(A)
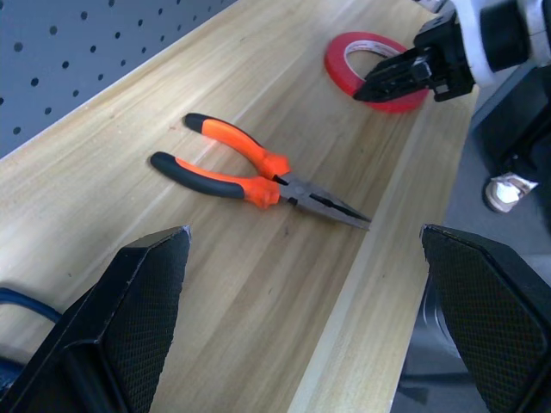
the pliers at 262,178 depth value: 0.238 m
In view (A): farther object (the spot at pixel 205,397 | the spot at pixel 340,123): the spot at pixel 340,123
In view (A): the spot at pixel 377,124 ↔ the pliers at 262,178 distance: 0.154 m
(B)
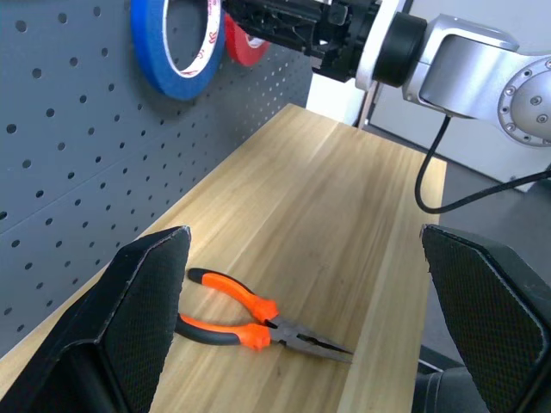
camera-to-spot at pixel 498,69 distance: 0.205 m
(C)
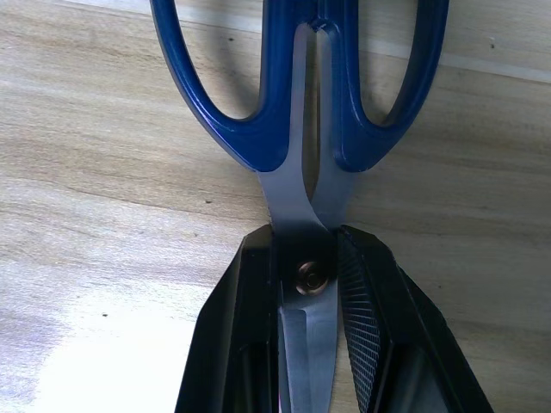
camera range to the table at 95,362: 0.114 m
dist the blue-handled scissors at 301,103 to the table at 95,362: 0.107 m
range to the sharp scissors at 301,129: 0.087 m
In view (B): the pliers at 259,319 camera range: 0.293 m
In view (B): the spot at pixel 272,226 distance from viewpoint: 0.397 m
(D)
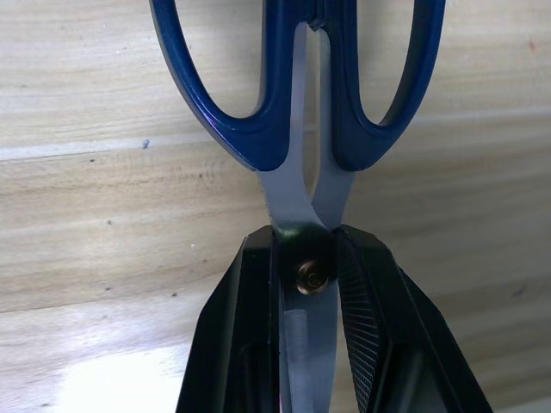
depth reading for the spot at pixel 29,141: 0.139 m
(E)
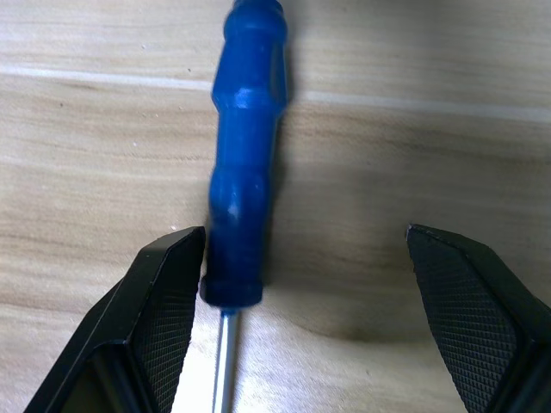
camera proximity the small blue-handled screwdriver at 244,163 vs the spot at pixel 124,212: the small blue-handled screwdriver at 244,163
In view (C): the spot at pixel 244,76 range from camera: 0.108 m
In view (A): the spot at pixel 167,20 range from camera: 0.289 m
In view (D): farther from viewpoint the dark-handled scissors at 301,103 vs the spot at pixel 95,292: the spot at pixel 95,292
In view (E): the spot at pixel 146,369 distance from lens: 0.063 m
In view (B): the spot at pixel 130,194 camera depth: 0.309 m
